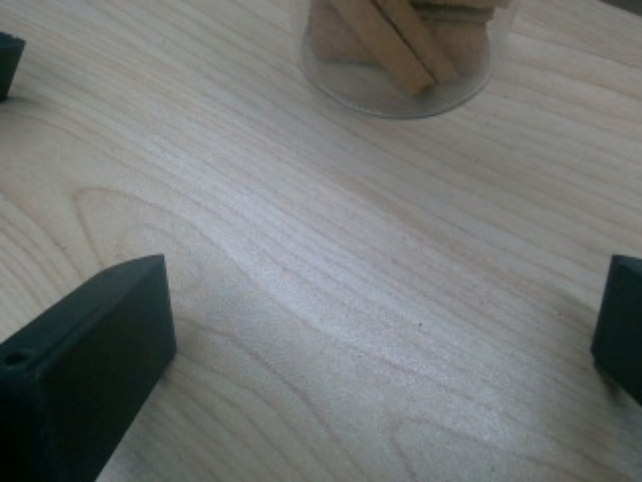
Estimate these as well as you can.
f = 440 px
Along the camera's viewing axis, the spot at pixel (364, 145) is 11.4 cm out.
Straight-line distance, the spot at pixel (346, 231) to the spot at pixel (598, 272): 5.8 cm.
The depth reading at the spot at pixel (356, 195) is 10.7 cm.
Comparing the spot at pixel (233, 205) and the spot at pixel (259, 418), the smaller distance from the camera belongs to the spot at pixel (259, 418).
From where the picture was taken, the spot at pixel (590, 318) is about 9.0 cm away.
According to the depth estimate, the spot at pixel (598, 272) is 9.5 cm from the camera.
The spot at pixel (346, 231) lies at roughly 10.3 cm from the camera.
